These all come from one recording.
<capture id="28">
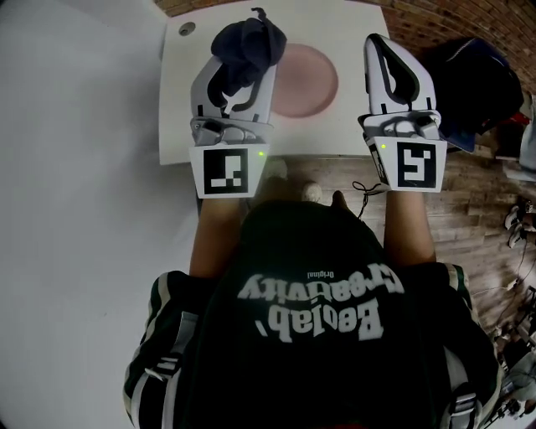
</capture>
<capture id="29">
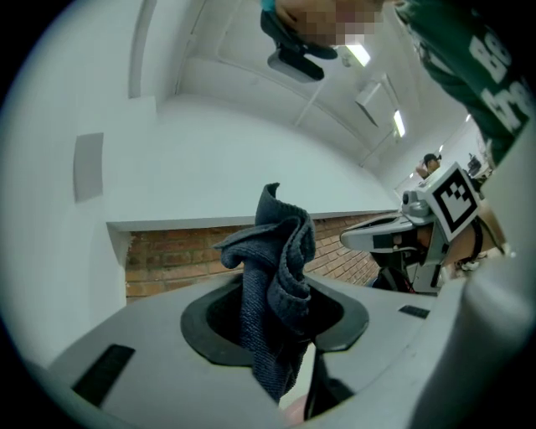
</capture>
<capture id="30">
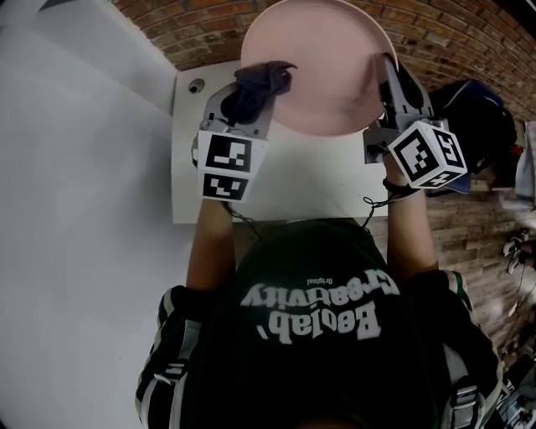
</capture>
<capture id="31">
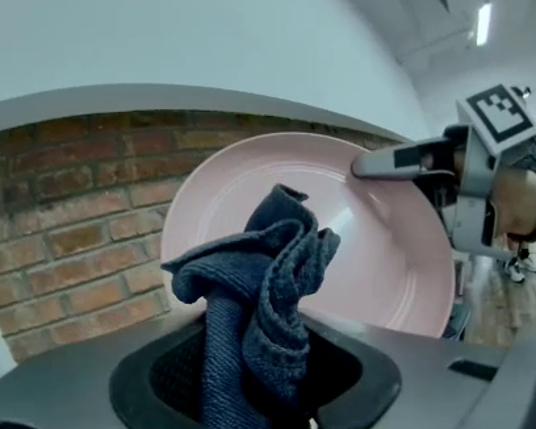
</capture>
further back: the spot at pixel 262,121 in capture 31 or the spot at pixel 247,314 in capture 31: spot at pixel 262,121 in capture 31
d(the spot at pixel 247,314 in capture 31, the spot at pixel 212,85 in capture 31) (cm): 38.8
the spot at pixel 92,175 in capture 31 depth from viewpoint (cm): 30.2
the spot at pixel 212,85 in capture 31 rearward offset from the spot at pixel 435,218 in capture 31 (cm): 14.0
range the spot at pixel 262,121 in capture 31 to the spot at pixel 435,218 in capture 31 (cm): 54.1
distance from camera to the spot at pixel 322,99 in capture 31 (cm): 56.7
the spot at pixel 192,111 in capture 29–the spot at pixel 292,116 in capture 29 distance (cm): 128.0
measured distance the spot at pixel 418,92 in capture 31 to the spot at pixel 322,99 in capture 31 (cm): 383.4
